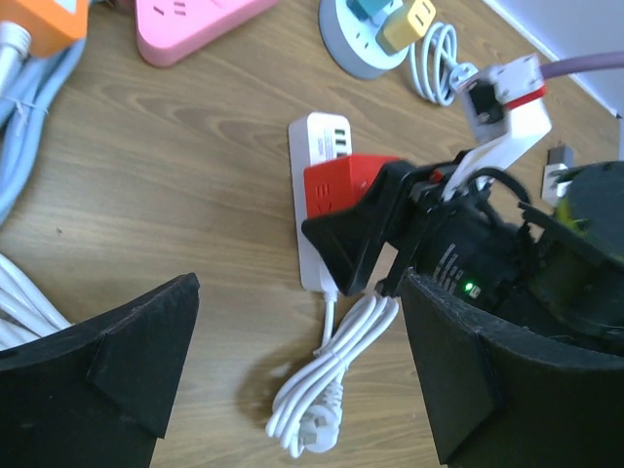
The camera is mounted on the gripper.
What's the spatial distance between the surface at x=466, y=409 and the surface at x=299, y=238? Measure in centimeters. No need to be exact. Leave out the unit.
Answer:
27
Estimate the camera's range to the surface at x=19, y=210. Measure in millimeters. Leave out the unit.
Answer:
241
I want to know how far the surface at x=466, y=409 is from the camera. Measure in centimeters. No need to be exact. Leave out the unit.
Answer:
9
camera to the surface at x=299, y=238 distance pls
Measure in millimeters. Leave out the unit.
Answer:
351
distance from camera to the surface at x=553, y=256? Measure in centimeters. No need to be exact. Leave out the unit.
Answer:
16
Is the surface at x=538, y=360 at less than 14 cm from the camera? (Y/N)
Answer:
Y
